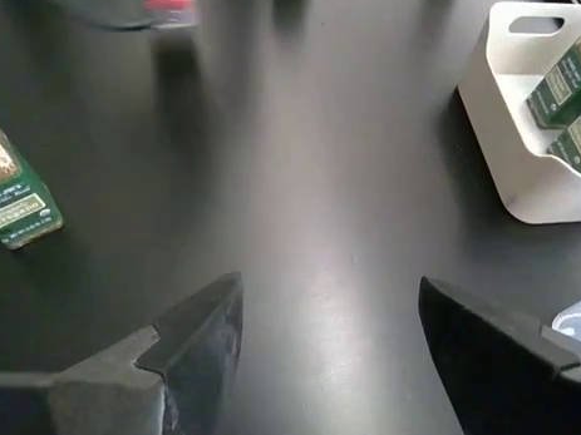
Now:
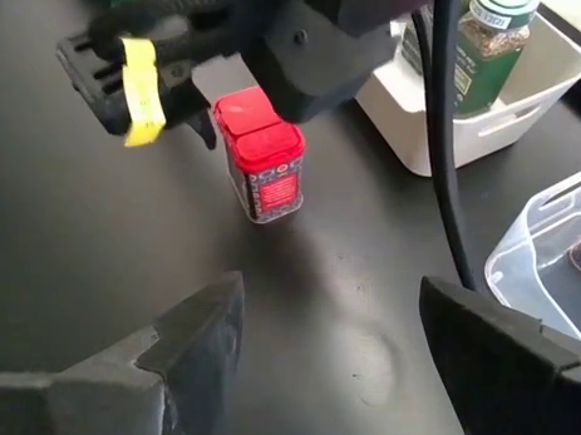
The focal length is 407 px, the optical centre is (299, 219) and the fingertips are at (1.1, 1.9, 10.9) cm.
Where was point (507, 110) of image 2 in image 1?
out of view
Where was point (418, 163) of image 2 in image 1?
[522, 205]
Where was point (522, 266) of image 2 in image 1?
out of view
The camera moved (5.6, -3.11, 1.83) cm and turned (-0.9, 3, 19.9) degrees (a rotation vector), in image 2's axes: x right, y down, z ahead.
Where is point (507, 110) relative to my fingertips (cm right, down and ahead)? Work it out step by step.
Same point in image 1: out of view, so can't triangulate
Depth by eye ~ 28.1 cm
Right of the camera ~ 14.5 cm
Down from the camera ~ -7.6 cm
Offset = (right, down, depth) - fingertips = (14.5, -7.6, 28.1) - (1.1, 1.9, 10.9) = (13.4, -9.5, 17.2) cm
Would closing now pinch that exact spot? no
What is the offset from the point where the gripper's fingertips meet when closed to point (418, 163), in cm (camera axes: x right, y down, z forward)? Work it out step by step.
Same point in image 1: (522, 205)
Lens distortion: small
Corrected for the turn = (522, 205) rotated by (0.9, -3, -19.9) degrees = (477, 129)
Parallax in x = 477 - 418 = 59 px
Pixels from centre = 477 - 299 = 178 px
Depth = (focal length * move right - pixels from centre * move ahead) / parallax = (407 * 5.6 - 178 * 1.83) / 59 = (2279.2 - 325.74) / 59 = 1953.46 / 59 = 33.1 cm
Right of the camera = (x - centre x) * depth / focal length = (418 - 299) * 33.1 / 407 = 9.7 cm
Down from the camera = (y - centre y) * depth / focal length = (163 - 219) * 33.1 / 407 = -4.6 cm
Offset = (right, down, depth) - fingertips = (9.7, -4.6, 33.1) - (1.1, 1.9, 10.9) = (8.6, -6.5, 22.2) cm
Would closing now pinch that exact spot? no
